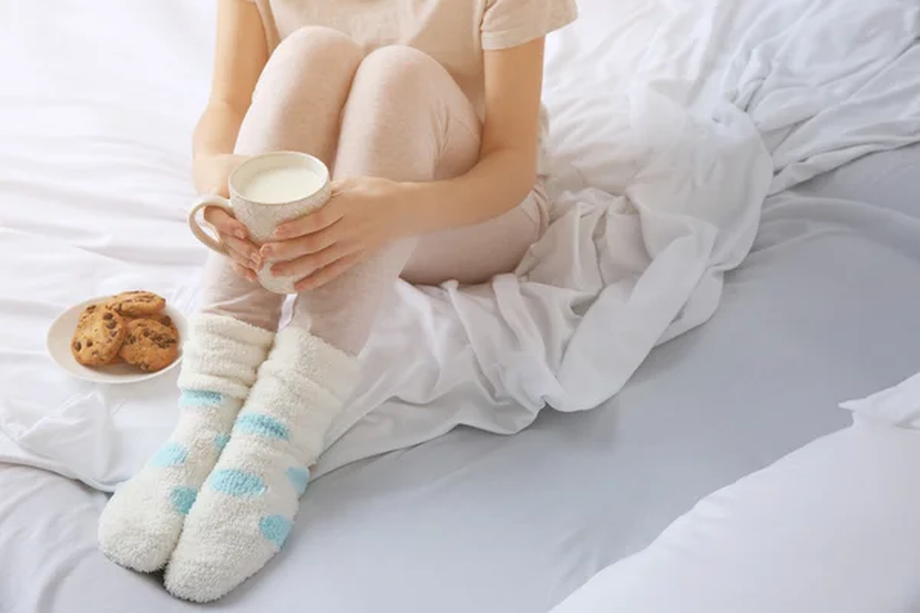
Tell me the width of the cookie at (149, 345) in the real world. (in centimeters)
5.6 cm
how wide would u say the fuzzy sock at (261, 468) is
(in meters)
0.081 m
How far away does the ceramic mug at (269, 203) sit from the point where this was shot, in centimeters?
126.7 cm
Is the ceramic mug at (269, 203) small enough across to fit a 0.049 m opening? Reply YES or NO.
NO
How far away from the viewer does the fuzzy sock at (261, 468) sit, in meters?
1.306 m
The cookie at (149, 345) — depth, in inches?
57.3 in
